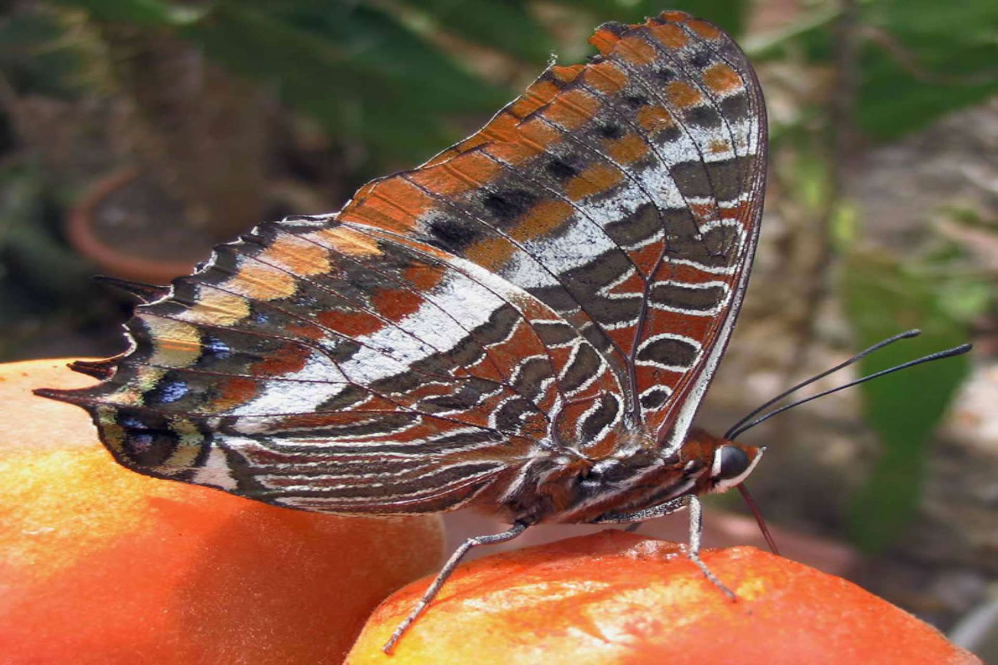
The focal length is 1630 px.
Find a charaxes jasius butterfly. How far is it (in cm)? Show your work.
Position in the image: (478, 316)
Endpoints: (129, 466), (762, 186)
Span in pixels = √((762 − 129)² + (466 − 186)²) = 692 px
Physical span ≈ 5.3 cm
Distance from the camera = focal length × physical span ÷ span in pixels = 1630 × 5.3 ÷ 692 = 12.5 cm
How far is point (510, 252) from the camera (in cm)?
12.7
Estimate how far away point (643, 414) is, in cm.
12.3
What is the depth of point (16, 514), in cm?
11.0
